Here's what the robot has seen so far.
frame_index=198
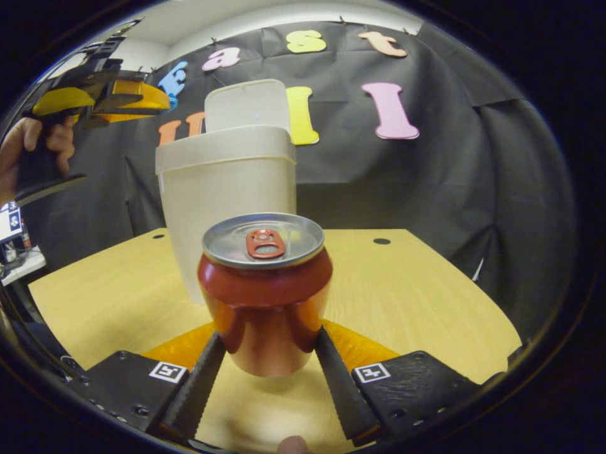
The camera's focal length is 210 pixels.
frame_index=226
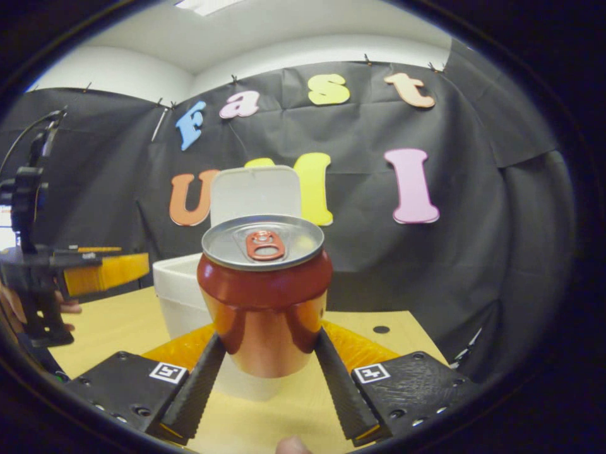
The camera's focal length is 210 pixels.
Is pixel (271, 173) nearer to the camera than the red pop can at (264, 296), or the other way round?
red pop can at (264, 296)

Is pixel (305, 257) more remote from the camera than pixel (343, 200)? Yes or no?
no

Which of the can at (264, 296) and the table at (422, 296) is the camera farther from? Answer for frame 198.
table

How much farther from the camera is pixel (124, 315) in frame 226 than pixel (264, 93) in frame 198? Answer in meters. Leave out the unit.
0.073

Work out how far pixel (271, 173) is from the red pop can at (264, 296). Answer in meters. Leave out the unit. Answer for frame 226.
0.329

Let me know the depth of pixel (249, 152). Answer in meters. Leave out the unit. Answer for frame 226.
0.782

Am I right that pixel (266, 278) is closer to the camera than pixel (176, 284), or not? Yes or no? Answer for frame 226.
yes

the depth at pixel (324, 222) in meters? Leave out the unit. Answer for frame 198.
0.742

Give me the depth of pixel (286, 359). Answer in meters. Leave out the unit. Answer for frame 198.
0.096

